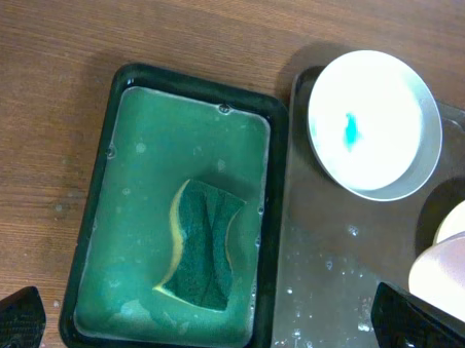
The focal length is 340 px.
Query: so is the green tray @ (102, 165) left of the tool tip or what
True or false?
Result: True.
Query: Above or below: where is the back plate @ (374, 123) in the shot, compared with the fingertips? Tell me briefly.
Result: The back plate @ (374, 123) appears above the fingertips in the shot.
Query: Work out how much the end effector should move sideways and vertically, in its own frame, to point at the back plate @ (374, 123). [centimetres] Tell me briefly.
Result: Move 21.5cm to the right and 4.8cm down.
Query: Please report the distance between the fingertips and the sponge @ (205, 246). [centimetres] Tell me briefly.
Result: About 23.3cm from the sponge @ (205, 246).
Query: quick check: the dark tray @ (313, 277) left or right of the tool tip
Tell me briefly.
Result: Right for the dark tray @ (313, 277).
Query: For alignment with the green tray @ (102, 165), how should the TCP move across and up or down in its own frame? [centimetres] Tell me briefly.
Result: Shift 10.9cm to the left and 5.8cm down.
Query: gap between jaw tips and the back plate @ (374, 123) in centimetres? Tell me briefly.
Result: I'd put it at 42.2cm.
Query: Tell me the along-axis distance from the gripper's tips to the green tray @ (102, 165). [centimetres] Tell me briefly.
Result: 23.8cm.
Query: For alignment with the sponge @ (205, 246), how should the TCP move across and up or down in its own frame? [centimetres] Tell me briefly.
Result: Go 0.6cm to the left and 12.6cm down.
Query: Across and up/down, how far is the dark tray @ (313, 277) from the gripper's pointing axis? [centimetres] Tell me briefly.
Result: You'd move 11.3cm to the right and 18.3cm down.
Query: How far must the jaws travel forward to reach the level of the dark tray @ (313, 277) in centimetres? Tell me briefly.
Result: Around 21.7cm to go.
